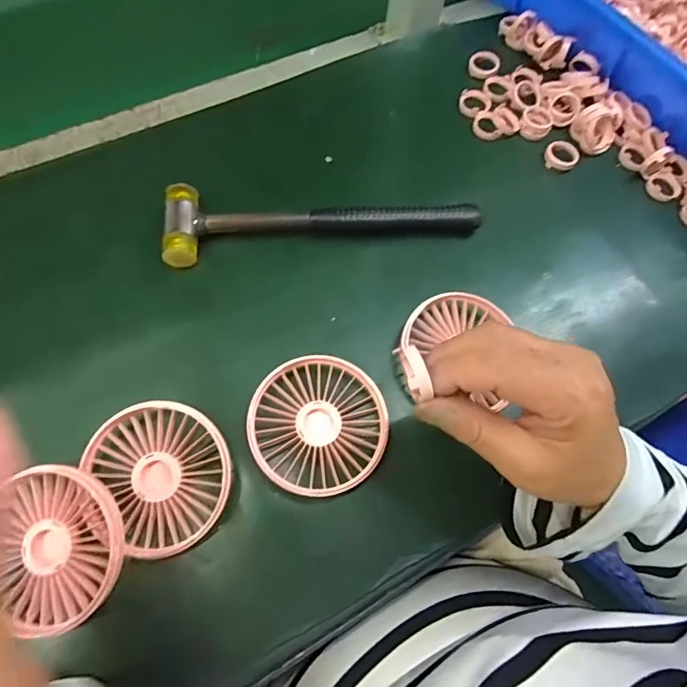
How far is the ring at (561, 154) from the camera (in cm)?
40.3
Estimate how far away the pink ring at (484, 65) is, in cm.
43.7
